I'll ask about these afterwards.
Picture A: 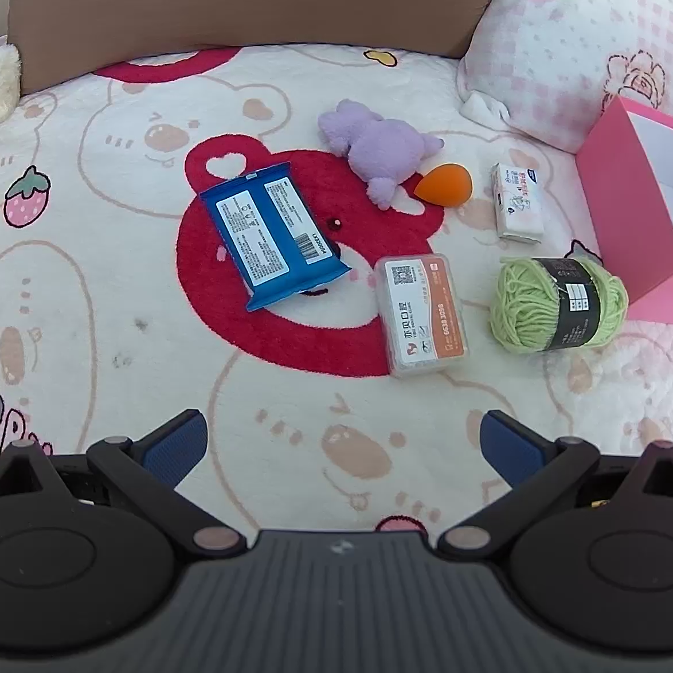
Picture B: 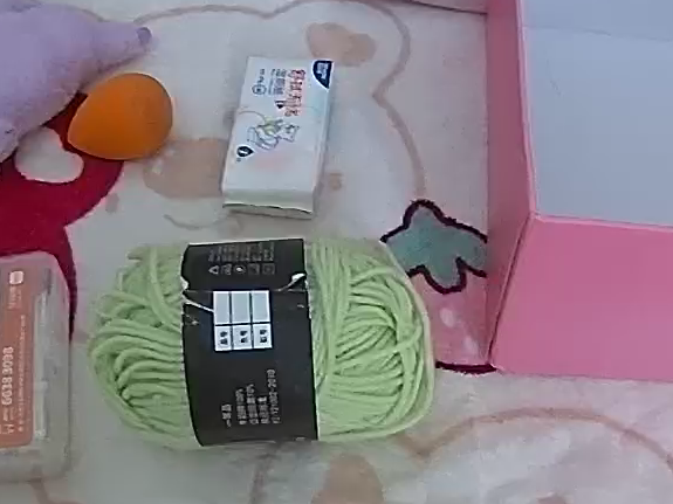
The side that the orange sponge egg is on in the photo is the left.
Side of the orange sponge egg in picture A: right.
